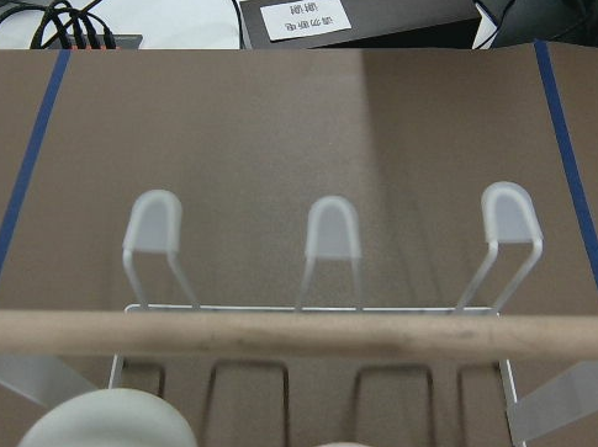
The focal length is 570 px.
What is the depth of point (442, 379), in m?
0.336
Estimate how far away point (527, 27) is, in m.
0.587
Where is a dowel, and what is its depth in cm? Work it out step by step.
Pixel: (400, 336)
Edge pixels: (321, 356), (322, 313)
Size in the image = sqrt((322 - 321)^2 + (356 - 313)^2) = 43 px
Real size: about 1.3 cm
Distance from the camera = focal length * real size / size in the image = 570 * 1.3 / 43 = 17.2 cm
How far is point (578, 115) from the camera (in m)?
0.445
